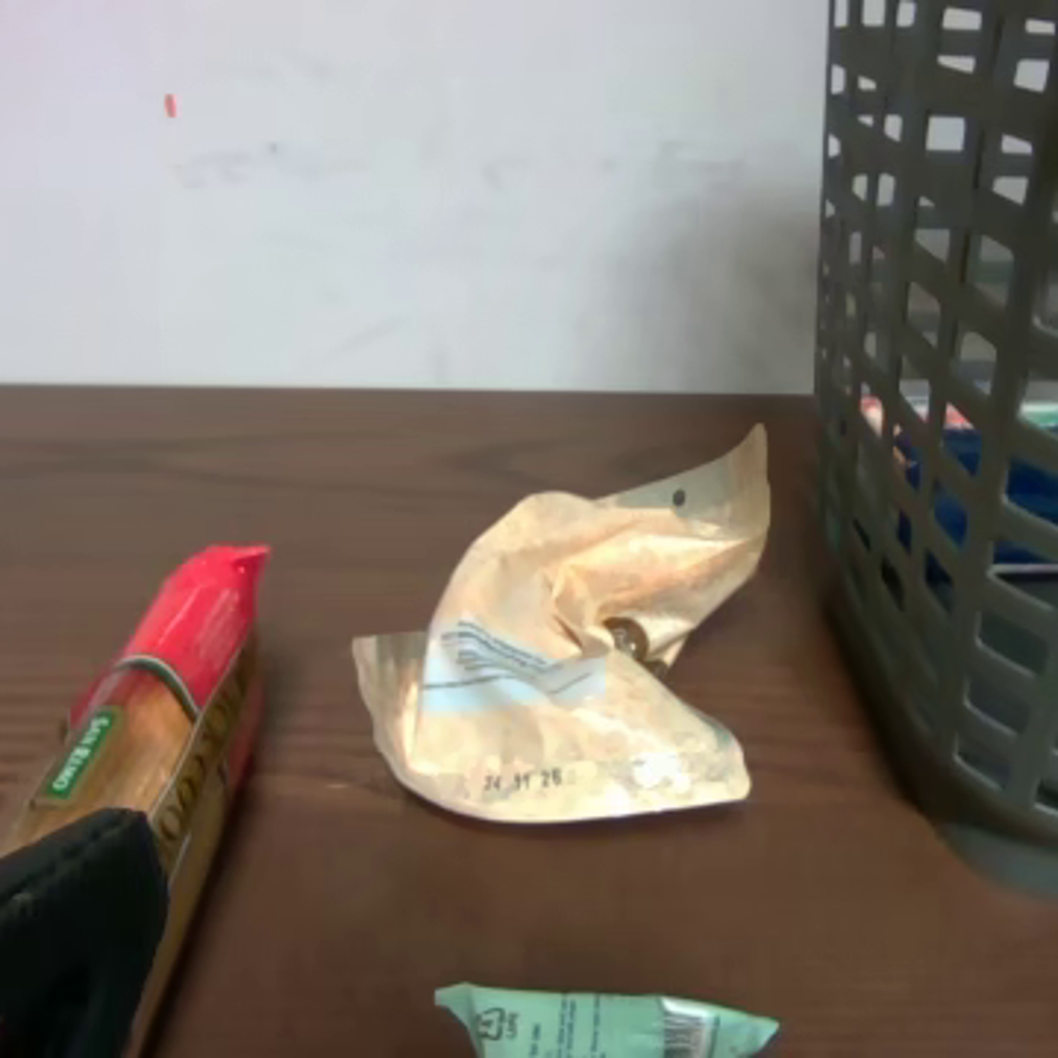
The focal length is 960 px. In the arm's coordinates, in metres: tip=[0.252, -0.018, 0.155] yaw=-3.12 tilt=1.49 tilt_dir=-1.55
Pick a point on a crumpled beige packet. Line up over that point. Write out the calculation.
Crumpled beige packet: at (562, 659)
Going straight down, the gripper lands: below the picture
Gap right in the picture ≈ -0.010 m
Gap up in the picture ≈ 0.188 m
Picture right, in the arm's axes = (cos(yaw), sin(yaw)) = (cos(-3.12), sin(-3.12)) = (-1.000, -0.022)
Picture up, in the arm's axes = (-sin(yaw), cos(yaw)) = (0.022, -1.000)
Move = gap right × picture right + gap up × picture up = -0.010 × (-1.000, -0.022) + 0.188 × (0.022, -1.000) = (0.014, -0.188) m
New position = tip + move = (0.252, -0.018) + (0.014, -0.188) = (0.266, -0.206) m
Length of the move = √(0.014² + (-0.188)²) = 0.189 m
Already lined up (within 0.02 m)? 0.189 ≥ 0.02, so no
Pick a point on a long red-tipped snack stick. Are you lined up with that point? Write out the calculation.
Long red-tipped snack stick: at (166, 733)
Going straight down, the gripper lands: below the picture
Gap right in the picture ≈ -0.116 m
Gap up in the picture ≈ 0.130 m
Picture right, in the arm's axes = (cos(yaw), sin(yaw)) = (cos(-3.12), sin(-3.12)) = (-1.000, -0.022)
Picture up, in the arm's axes = (-sin(yaw), cos(yaw)) = (0.022, -1.000)
Move = gap right × picture right + gap up × picture up = -0.116 × (-1.000, -0.022) + 0.130 × (0.022, -1.000) = (0.119, -0.127) m
New position = tip + move = (0.252, -0.018) + (0.119, -0.127) = (0.371, -0.145) m
Length of the move = √(0.119² + (-0.127)²) = 0.174 m
Lined up (within 0.02 m)? 0.174 ≥ 0.02, so no
